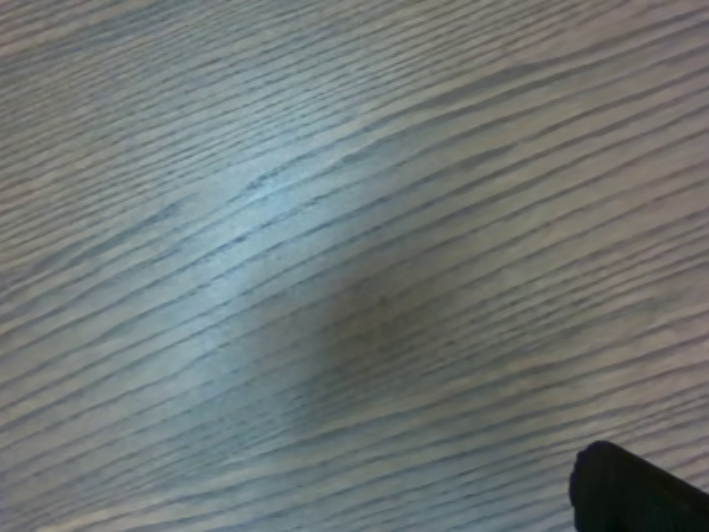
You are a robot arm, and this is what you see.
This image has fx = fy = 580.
Find the depth of the spot at (324, 97). Answer: 26.0 centimetres
i need the depth for the spot at (681, 350) Answer: 27.3 centimetres
What is the distance between the spot at (355, 280) and the spot at (324, 97), measured point to point? Answer: 8.3 centimetres
